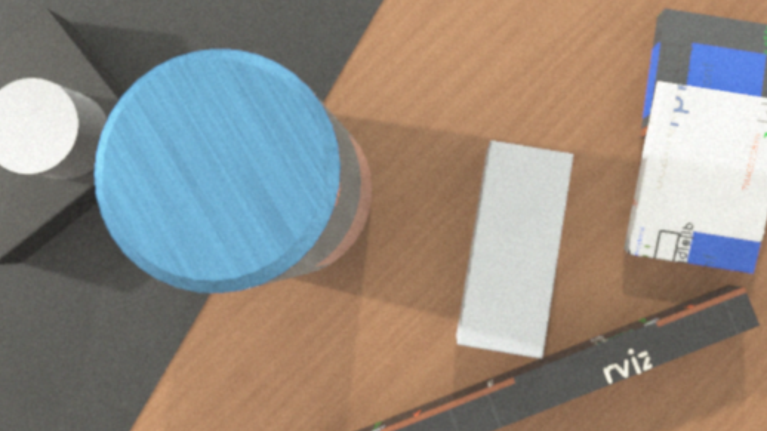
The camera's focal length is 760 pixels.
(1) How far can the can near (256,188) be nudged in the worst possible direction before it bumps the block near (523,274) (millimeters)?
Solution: 46
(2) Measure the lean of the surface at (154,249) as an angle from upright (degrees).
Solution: 90
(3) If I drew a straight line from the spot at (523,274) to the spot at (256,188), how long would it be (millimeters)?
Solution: 123
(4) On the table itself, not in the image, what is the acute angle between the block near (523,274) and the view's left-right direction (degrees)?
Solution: 80
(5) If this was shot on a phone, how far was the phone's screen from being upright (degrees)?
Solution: 85
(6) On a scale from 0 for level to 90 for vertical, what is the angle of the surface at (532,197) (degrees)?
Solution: 0
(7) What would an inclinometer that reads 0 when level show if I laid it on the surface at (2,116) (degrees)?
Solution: 0
